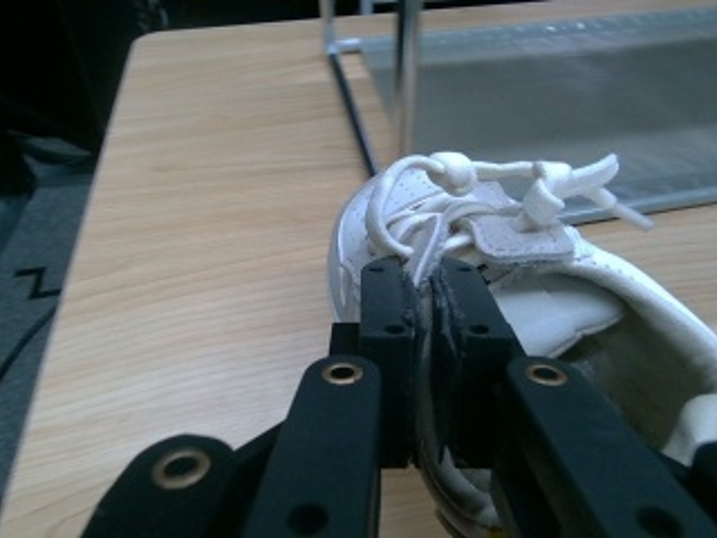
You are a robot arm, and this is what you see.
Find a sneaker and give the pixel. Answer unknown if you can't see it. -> <565, 292>
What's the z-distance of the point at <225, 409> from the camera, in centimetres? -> About 21.3 cm from the camera.
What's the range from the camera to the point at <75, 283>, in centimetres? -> The depth is 26.3 cm.
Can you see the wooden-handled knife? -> no
